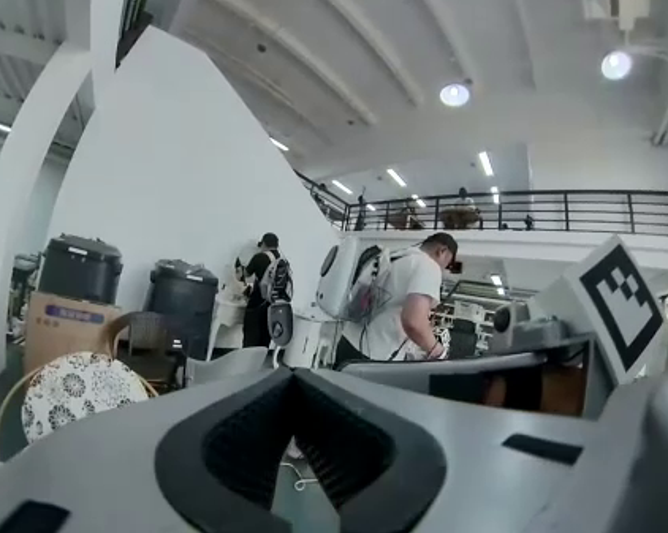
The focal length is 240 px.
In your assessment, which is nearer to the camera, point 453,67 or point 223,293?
point 223,293

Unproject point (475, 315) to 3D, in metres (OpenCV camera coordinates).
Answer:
(2.649, 0.912, 4.269)

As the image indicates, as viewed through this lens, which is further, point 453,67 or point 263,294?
point 453,67

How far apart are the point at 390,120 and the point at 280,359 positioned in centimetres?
636.9

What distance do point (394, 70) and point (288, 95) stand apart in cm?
273.8

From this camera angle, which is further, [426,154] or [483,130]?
[426,154]

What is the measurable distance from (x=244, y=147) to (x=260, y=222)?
3.069 ft

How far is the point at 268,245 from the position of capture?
243.5 cm

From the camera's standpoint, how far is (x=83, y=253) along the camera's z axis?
998mm

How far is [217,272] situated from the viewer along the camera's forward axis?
2412 mm

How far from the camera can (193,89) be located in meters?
1.943

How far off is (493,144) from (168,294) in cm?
654.7

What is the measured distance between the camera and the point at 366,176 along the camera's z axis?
25.995ft

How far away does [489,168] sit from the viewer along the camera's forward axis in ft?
20.355

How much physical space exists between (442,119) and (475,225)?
2678mm

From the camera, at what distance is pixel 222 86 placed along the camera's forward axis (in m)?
2.198

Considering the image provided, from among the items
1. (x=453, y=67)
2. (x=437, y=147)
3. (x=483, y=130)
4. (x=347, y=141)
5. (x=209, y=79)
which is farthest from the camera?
(x=347, y=141)

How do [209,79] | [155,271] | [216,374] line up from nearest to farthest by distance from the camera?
[216,374] → [155,271] → [209,79]

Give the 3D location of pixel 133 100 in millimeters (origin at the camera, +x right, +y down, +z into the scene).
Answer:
(-1864, -1632, 1502)

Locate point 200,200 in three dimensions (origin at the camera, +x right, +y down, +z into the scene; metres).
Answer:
(-1.378, -0.700, 2.185)

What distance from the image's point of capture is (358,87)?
16.657 ft

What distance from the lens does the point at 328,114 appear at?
5971mm

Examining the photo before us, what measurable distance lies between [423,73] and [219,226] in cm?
539.7
